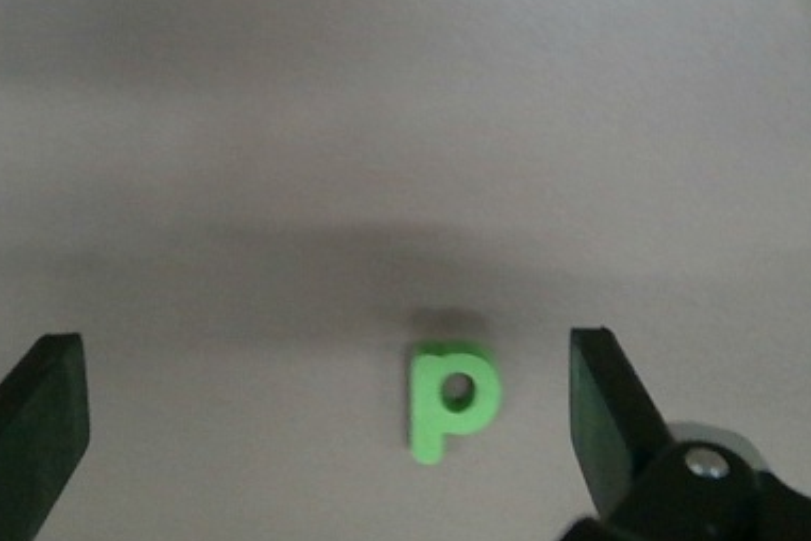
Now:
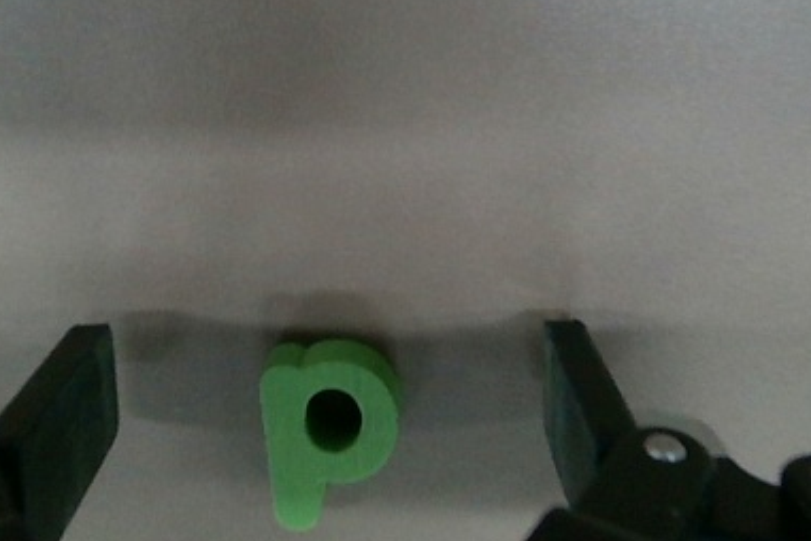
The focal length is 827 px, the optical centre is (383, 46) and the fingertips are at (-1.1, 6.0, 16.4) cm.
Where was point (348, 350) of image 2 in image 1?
[467, 346]
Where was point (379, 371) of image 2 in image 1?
[487, 359]
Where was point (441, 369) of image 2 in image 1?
[504, 350]
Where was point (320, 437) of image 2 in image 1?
[447, 402]
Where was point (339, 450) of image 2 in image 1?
[459, 411]
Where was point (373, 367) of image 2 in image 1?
[484, 356]
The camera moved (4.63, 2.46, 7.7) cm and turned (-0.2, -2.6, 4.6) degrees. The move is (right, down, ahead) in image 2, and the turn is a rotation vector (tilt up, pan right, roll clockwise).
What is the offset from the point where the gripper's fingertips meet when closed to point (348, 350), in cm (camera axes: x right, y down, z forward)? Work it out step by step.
Same point in image 1: (467, 346)
Lens distortion: small
Corrected for the turn = (467, 346) rotated by (0.2, 2.6, -4.6) degrees = (529, 335)
Disparity in x = 529 − 348 = 181 px
Pixels from centre = 529 − 383 = 146 px
Depth = (focal length × move right − pixels from centre × move ahead) ÷ disparity = (827 × 4.63 − 146 × 7.7) ÷ 181 = (3829.01 − 1124.2) ÷ 181 = 2704.81 ÷ 181 = 14.9 cm
Right of the camera = (x − centre x) × depth ÷ focal length = (348 − 383) × 14.9 ÷ 827 = -0.6 cm
Down from the camera = (y − centre y) × depth ÷ focal length = (350 − 46) × 14.9 ÷ 827 = 5.5 cm
Offset = (right, down, depth) − fingertips = (-0.6, 5.5, 14.9) − (-1.1, 6.0, 16.4) = (0.5, -0.5, -1.5) cm
Between the fingers? yes
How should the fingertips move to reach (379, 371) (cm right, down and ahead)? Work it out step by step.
Same point in image 1: (487, 359)
Lens distortion: small
Corrected for the turn = (487, 359) rotated by (0.2, 2.6, -4.6) degrees = (550, 347)
Disparity in x = 550 − 379 = 171 px
Pixels from centre = 550 − 383 = 167 px
Depth = (focal length × move right − pixels from centre × move ahead) ÷ disparity = (827 × 4.63 − 167 × 7.7) ÷ 171 = (3829.01 − 1285.9) ÷ 171 = 2543.11 ÷ 171 = 14.9 cm
Right of the camera = (x − centre x) × depth ÷ focal length = (379 − 383) × 14.9 ÷ 827 = -0.1 cm
Down from the camera = (y − centre y) × depth ÷ focal length = (371 − 46) × 14.9 ÷ 827 = 5.9 cm
Offset = (right, down, depth) − fingertips = (-0.1, 5.9, 14.9) − (-1.1, 6.0, 16.4) = (1.0, -0.1, -1.5) cm
Between the fingers? yes
